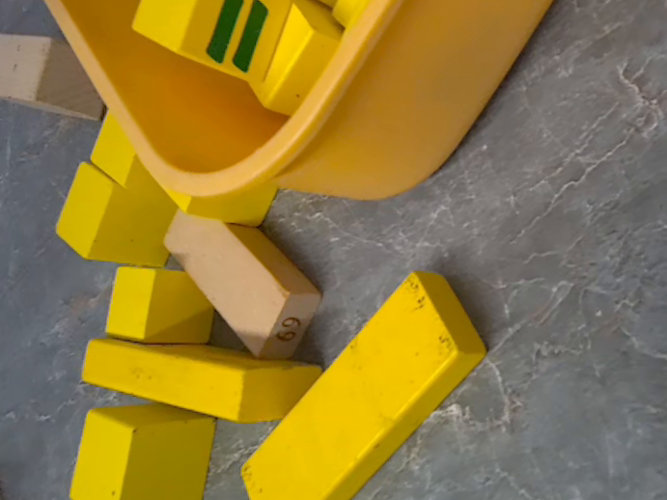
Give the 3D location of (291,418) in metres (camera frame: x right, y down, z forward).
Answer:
(-0.010, 0.049, 0.226)

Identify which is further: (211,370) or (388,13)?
(211,370)

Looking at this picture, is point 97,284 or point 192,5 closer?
point 192,5

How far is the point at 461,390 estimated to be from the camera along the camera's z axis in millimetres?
197

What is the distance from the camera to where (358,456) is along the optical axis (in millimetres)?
204

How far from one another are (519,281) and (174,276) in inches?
5.64

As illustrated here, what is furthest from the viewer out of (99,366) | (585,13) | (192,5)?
(99,366)

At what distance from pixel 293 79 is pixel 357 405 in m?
0.099

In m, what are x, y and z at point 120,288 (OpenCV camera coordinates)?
(-0.073, 0.012, 0.291)

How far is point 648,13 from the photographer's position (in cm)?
16.5

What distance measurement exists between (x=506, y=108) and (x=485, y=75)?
18 mm

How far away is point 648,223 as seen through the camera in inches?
6.22

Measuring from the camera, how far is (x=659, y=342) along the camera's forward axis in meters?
0.152

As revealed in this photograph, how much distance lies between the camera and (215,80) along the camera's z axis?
25.8cm

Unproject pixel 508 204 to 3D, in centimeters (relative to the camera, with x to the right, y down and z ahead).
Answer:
(5.2, -1.3, 19.3)

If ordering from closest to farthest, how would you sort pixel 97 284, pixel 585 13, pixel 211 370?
pixel 585 13 → pixel 211 370 → pixel 97 284

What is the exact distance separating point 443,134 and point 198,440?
149 mm

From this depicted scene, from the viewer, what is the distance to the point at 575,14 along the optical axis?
183 mm

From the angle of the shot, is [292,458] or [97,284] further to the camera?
[97,284]

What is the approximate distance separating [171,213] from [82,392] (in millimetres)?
94

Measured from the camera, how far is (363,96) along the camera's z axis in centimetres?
16.3

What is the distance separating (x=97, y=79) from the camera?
229 mm

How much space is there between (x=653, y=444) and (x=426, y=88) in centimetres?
10.4
